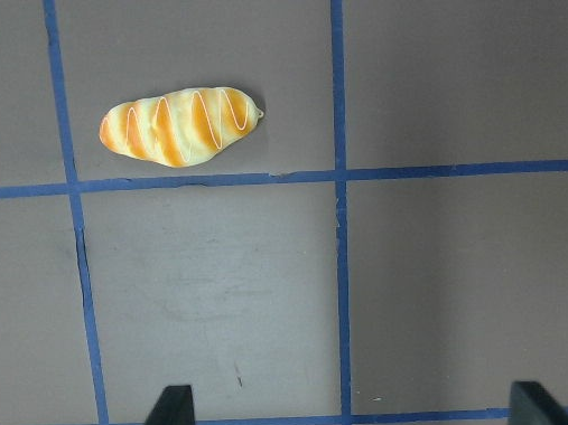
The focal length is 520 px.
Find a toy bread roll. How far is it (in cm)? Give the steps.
Location: (179, 124)
Edges: (105, 146), (261, 110)
Apparent size = sqrt((261 - 105)^2 + (146 - 110)^2) = 160 px
True size ≈ 13.5 cm
Depth = focal length * true size / apparent size = 520 * 13.5 / 160 = 43.9 cm
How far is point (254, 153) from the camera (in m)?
0.463
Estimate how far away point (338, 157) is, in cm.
46.3
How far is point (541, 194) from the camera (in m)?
0.470
